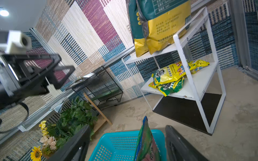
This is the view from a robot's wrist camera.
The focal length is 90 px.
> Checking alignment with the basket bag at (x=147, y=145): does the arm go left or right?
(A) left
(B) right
B
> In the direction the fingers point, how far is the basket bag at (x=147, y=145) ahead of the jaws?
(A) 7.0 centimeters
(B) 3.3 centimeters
A
